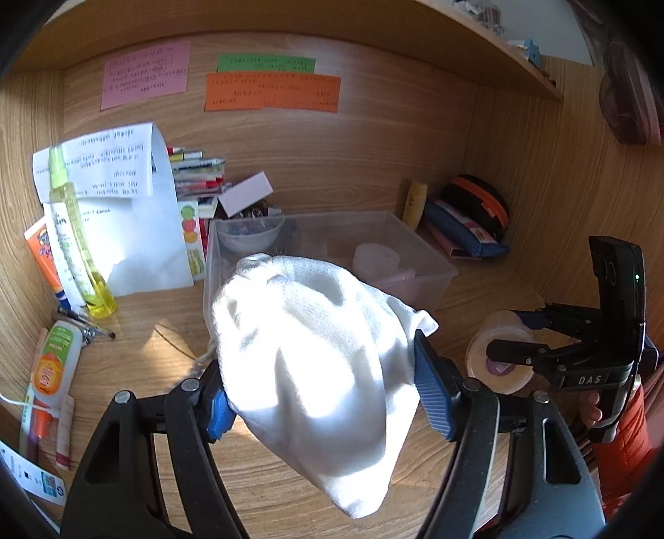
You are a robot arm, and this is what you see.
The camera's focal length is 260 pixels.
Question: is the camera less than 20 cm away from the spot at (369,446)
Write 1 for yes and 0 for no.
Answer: 1

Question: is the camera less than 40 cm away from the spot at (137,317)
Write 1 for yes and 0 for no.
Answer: 1

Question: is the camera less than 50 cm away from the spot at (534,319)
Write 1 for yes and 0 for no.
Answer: 1

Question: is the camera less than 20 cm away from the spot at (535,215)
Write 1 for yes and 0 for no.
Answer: 0

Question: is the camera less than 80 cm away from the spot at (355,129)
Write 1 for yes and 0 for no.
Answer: 1

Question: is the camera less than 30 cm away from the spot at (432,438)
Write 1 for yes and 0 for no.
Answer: 1

